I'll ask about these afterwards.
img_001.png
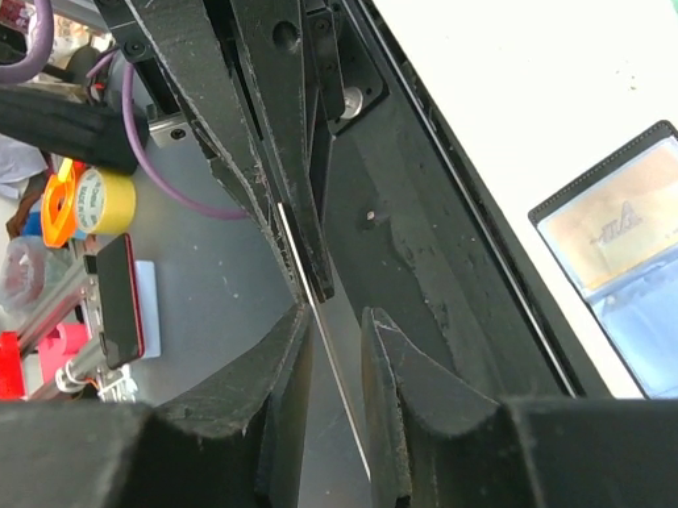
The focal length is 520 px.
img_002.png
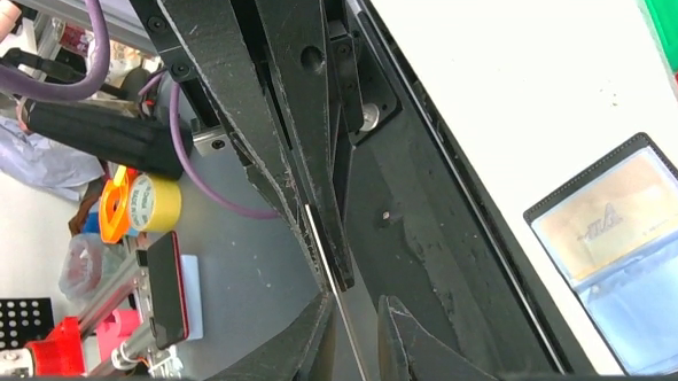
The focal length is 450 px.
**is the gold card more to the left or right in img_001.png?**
right

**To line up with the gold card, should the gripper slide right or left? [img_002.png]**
right

